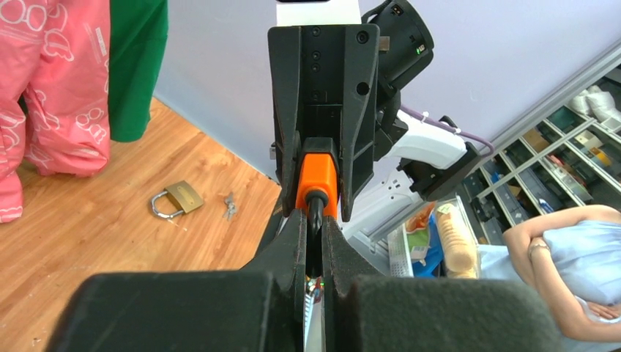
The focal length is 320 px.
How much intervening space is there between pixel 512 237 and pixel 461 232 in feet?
1.373

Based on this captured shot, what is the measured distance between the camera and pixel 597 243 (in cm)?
96.6

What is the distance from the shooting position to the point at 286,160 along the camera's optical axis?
0.174m

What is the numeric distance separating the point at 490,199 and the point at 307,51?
518.1 centimetres

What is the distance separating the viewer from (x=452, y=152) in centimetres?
48.3

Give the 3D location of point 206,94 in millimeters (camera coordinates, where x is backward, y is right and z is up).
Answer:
(-829, -289, 222)

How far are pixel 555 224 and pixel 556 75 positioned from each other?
25.71 inches

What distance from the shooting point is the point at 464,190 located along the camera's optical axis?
5.197 meters

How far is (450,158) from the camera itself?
49.3cm

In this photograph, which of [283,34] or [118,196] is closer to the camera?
[283,34]

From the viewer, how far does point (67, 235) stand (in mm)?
469

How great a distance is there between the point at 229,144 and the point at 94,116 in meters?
0.464

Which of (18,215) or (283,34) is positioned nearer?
(283,34)

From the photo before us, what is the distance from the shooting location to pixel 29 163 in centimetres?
49.7

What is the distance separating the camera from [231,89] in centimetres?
81.0

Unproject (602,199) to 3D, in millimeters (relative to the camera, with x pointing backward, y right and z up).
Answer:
(-3864, 3541, -252)

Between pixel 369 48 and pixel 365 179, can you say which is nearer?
pixel 369 48

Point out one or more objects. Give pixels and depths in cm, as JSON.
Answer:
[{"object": "key", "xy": [231, 207], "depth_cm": 71.1}]
